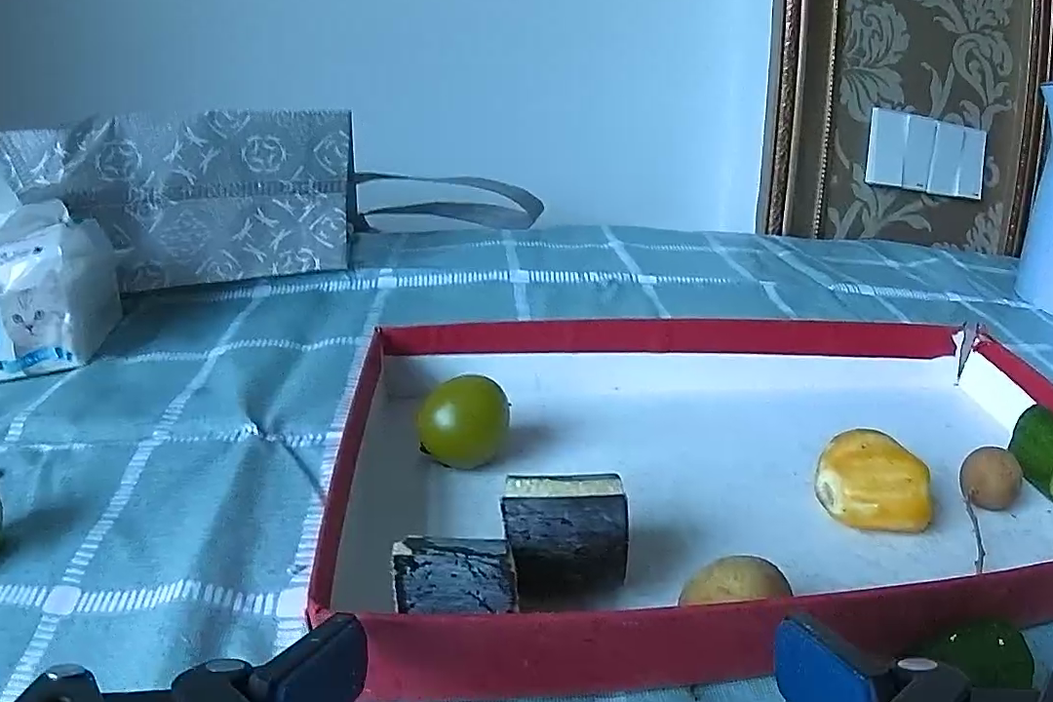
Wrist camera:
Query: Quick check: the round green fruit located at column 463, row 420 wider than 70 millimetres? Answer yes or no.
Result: no
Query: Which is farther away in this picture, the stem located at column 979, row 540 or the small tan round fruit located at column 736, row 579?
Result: the stem
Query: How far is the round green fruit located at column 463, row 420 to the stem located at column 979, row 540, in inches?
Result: 8.0 inches
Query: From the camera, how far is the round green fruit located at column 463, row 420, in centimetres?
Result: 26.4 centimetres
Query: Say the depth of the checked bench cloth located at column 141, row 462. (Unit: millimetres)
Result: 272 millimetres
